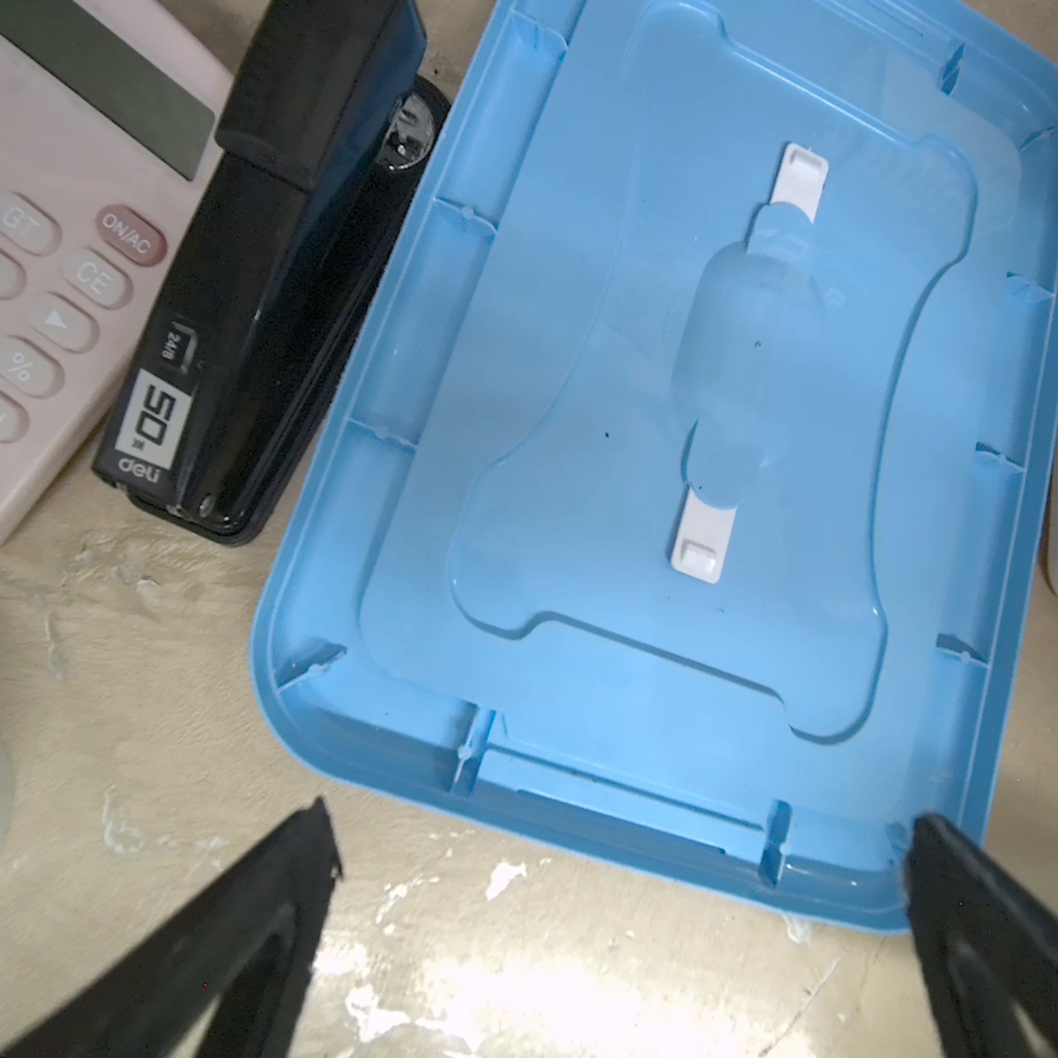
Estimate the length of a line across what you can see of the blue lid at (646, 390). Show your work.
Real size ≈ 25.6 cm
Opposite edges: (371, 311), (1043, 506)
Size in pixels = sqrt((1043 - 371)^2 + (506 - 311)^2) = 700 px
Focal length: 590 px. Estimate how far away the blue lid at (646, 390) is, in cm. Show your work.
Depth = focal length * real size / size in pixels = 590 * 25.6 / 700 = 21.6 cm
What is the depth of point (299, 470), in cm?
18.9
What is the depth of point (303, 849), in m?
0.09
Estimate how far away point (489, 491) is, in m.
0.19
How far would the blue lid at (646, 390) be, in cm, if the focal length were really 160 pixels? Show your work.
Depth = focal length * real size / size in pixels = 160 * 25.6 / 700 = 5.9 cm
